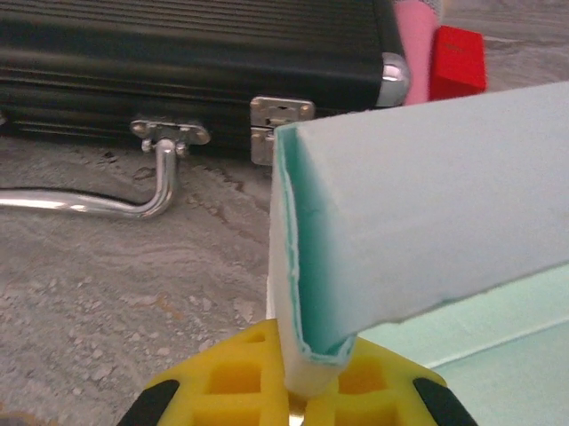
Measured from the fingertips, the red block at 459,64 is 19.5cm away.
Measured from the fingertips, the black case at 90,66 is 13.0cm away.
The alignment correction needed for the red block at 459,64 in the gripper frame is 9.8cm to the right and 6.3cm up.
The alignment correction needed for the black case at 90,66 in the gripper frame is 8.1cm to the left and 6.6cm up.
